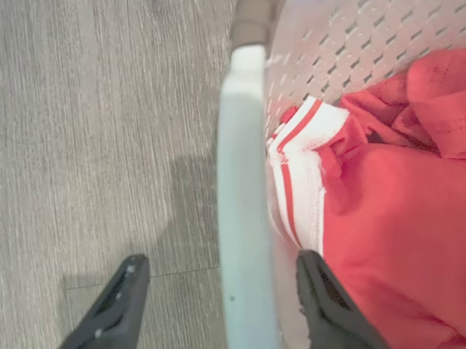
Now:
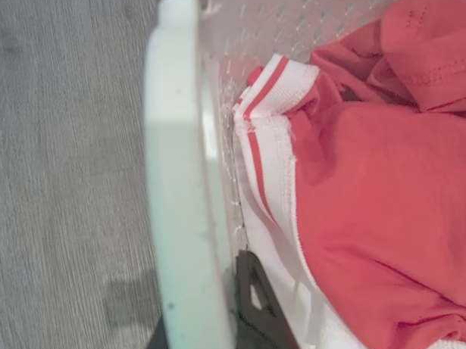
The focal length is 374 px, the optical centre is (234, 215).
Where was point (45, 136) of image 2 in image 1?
[8, 215]
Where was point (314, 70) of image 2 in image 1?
moved
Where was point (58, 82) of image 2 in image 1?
[33, 121]
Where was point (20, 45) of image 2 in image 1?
out of view
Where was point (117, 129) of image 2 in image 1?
[129, 211]
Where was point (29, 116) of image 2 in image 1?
out of view
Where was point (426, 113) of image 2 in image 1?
moved
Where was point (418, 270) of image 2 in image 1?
moved
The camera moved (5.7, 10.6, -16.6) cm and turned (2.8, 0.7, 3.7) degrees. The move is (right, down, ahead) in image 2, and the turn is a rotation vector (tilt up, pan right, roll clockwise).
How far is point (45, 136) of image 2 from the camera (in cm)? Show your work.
Same point in image 1: (8, 215)
Lens distortion: small
Corrected for the turn = (8, 215) rotated by (-2.8, -0.7, -3.7) degrees = (2, 248)
Shift in y = 248 − 136 = 112 px
Pixels from centre = 248 − 215 = 33 px
Depth = (focal length × move down − pixels from centre × move ahead) / shift = (374 × 10.6 − 33 × (-16.6)) / 112 = (3964.4 − (-547.8)) / 112 = 4512.2 / 112 = 40.3 cm
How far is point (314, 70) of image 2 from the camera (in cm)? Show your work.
Same point in image 1: it moved, so can't triangulate
Depth by eye ≈ 16.1 cm
